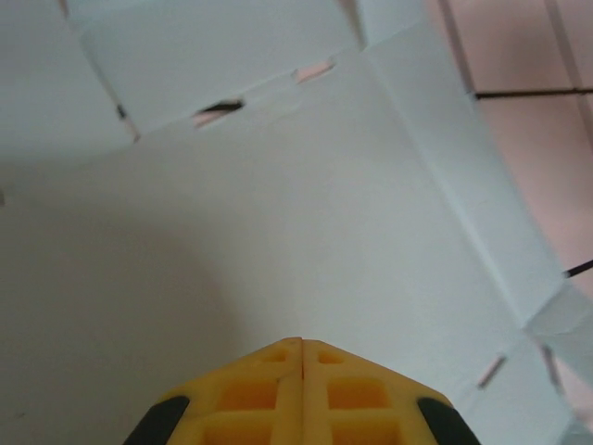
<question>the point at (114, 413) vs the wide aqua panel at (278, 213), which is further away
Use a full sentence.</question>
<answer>From the camera's viewpoint, the farther of the point at (114, 413) and the wide aqua panel at (278, 213) is the wide aqua panel at (278, 213).</answer>
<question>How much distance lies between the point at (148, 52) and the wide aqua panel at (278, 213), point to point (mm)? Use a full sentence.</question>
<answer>The Euclidean distance from the point at (148, 52) to the wide aqua panel at (278, 213) measures 69 mm.</answer>
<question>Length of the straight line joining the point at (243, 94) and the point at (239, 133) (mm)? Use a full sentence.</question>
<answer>From the point at (243, 94) to the point at (239, 133) it is 16 mm.</answer>
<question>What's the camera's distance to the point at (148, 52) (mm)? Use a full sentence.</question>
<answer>From the viewpoint of this photo, the point at (148, 52) is 120 mm away.</answer>
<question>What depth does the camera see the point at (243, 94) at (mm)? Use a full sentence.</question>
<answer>From the lens, the point at (243, 94) is about 131 mm away.</answer>
